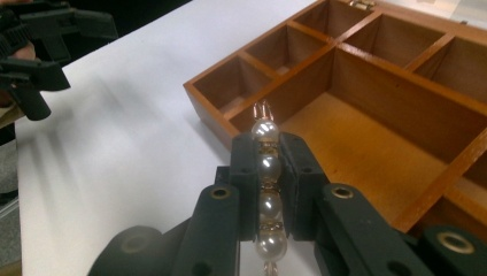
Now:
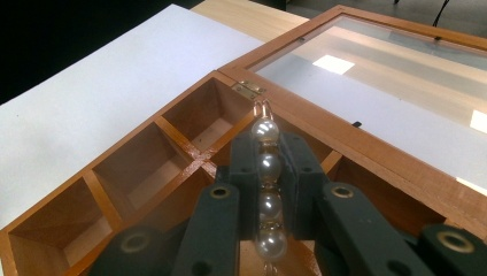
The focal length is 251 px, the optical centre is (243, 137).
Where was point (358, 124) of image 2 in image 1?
[465, 23]
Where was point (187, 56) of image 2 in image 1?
[283, 0]
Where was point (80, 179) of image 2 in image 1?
[235, 57]
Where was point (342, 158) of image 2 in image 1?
[454, 39]
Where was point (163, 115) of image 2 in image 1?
[292, 21]
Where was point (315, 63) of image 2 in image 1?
out of view
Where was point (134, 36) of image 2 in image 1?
out of view
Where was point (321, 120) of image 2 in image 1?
[430, 20]
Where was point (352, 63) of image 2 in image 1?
out of view
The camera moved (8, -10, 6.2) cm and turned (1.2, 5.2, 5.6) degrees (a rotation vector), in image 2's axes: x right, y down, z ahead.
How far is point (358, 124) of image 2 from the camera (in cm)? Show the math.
Match in image 1: (465, 23)
Lens distortion: small
With the camera's turn undone = (465, 23) rotated by (-1.2, -5.2, -5.6) degrees = (415, 18)
Parallax in y = 18 - 124 = -106 px
Pixels from centre = 18 - 137 = -119 px
Depth = (focal length * move down - pixels from centre * move ahead) / parallax = (251 * (-10) - (-119) * 6.2) / (-106) = (-2510 - (-737.8)) / (-106) = -1772.2 / (-106) = 16.7 cm
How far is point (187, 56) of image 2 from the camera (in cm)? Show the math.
Match in image 1: (283, 0)
Lens distortion: small
With the camera's turn undone = (283, 0) rotated by (-1.2, -5.2, -5.6) degrees = (247, 6)
Parallax in x = 247 - 187 = 60 px
Pixels from centre = 247 - 243 = 4 px
Depth = (focal length * move right - pixels from centre * move ahead) / parallax = (251 * 8 - 4 * 6.2) / 60 = (2008 - 24.8) / 60 = 1983.2 / 60 = 33.1 cm
